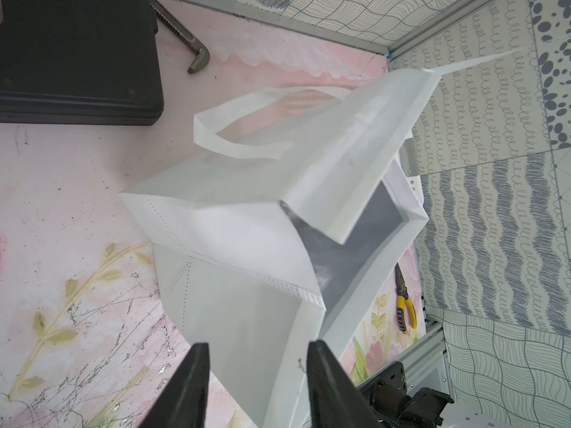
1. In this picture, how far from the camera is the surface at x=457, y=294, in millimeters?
About 755 millimeters from the camera.
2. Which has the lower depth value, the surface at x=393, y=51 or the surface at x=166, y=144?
The surface at x=166, y=144 is closer.
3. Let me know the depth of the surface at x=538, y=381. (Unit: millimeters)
Estimated at 654 millimeters.
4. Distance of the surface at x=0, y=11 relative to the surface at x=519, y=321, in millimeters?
I'd say 1034 millimeters.
